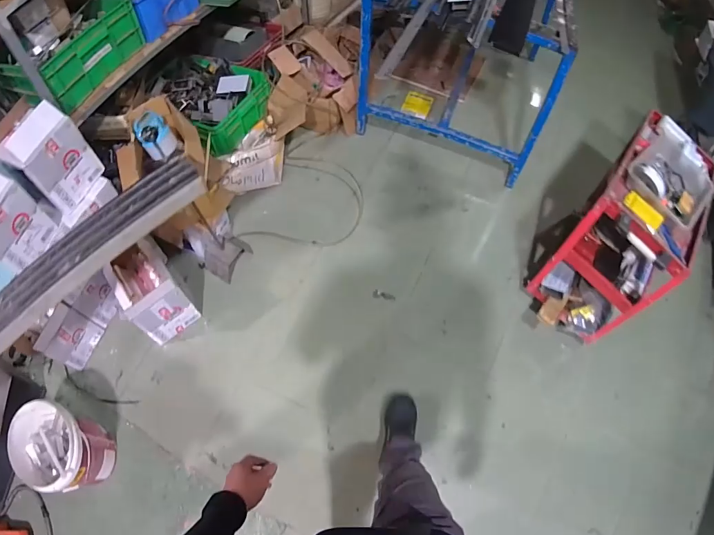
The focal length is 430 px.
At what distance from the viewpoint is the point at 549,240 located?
5.698 feet

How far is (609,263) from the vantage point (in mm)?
1318

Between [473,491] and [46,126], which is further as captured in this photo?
[473,491]

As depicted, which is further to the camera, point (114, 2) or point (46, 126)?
point (114, 2)

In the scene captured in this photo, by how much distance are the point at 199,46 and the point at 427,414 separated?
207.4 cm

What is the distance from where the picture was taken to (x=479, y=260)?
172.8 centimetres

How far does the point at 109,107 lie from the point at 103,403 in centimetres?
123.7

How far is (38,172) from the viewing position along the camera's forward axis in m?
0.988

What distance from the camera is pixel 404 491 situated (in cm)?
78.4

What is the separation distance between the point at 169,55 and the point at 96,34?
931 mm

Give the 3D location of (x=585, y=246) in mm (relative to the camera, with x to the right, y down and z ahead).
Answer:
(816, -85, 1364)

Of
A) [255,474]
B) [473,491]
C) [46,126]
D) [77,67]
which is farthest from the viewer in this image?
[473,491]

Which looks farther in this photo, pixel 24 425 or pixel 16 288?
pixel 24 425

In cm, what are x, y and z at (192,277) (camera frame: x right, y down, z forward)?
(-68.2, 3.7, 168.2)

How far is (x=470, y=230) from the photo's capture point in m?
1.804

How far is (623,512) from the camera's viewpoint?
1306 mm

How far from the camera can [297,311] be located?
1651 mm

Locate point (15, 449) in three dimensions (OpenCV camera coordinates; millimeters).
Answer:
(-1132, 602, 979)

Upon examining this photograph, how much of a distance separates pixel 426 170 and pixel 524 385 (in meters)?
1.047

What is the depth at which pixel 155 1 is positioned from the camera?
120.8 cm

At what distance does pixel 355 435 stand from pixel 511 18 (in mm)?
1571

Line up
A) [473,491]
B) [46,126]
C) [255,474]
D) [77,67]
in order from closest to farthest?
[255,474] → [46,126] → [77,67] → [473,491]

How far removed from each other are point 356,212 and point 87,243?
125.3 cm
